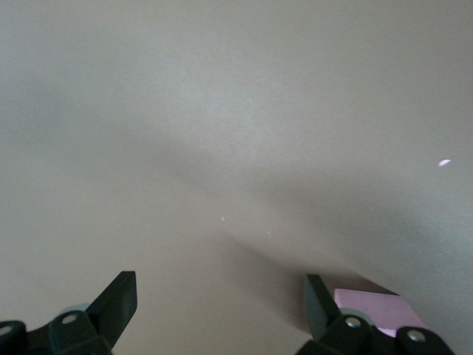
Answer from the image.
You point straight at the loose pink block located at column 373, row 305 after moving 5.0 in right and 2.1 in down.
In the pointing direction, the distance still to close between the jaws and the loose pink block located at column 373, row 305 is 3.1 in.
